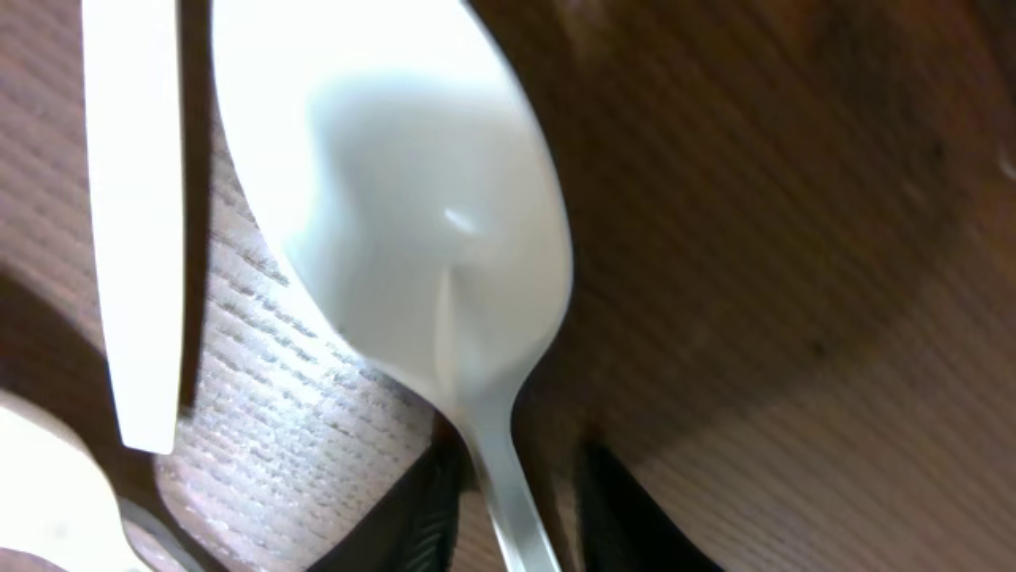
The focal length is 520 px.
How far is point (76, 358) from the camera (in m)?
0.084
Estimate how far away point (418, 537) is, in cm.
6.5
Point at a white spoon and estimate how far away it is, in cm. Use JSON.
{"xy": [392, 164], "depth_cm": 6.5}
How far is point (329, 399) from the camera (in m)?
0.088
